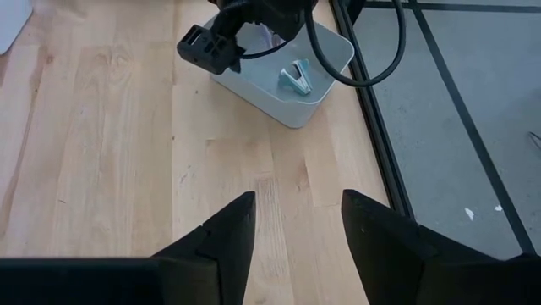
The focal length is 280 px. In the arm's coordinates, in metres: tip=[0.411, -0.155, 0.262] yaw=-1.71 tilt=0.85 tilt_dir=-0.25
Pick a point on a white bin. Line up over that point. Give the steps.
White bin: at (290, 107)
Where the gripper would land: (253, 266)
Error right in the picture ≈ 0.038 m
Error up in the picture ≈ 0.195 m
Picture right, in the arm's axes = (cos(yaw), sin(yaw)) = (cos(-1.71), sin(-1.71)) = (-0.139, -0.990)
Picture up, in the arm's axes = (-sin(yaw), cos(yaw)) = (0.990, -0.139)
Move = error right × picture right + error up × picture up = 0.038 × (-0.139, -0.990) + 0.195 × (0.990, -0.139) = (0.188, -0.065) m
Goal = tip + move = (0.411, -0.155) + (0.188, -0.065) = (0.599, -0.220) m
Distance to move = √(0.188² + (-0.065)²) = 0.199 m
Lined up already (within 0.02 m)? 0.199 ≥ 0.02, so no
